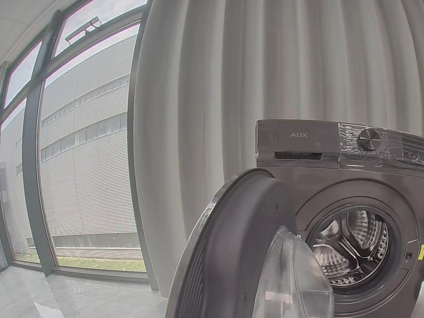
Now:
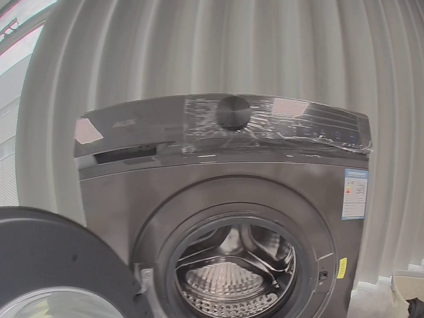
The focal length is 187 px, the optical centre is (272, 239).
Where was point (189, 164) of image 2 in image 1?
[341, 168]
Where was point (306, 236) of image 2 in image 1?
[402, 224]
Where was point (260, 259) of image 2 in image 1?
[351, 245]
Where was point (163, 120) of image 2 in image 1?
[326, 138]
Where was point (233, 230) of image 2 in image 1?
[335, 221]
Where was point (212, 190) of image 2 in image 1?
[351, 186]
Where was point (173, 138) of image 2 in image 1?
[331, 150]
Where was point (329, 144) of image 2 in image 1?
[422, 164]
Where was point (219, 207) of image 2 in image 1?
[353, 198]
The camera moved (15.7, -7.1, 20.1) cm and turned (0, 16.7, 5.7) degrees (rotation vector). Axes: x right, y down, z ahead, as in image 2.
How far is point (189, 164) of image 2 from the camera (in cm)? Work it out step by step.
Same point in image 1: (341, 168)
Lens distortion: too large to triangulate
Depth ≈ 28.0 cm
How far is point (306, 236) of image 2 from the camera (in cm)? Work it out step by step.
Same point in image 1: (402, 224)
Lens distortion: too large to triangulate
Depth ≈ 39.0 cm
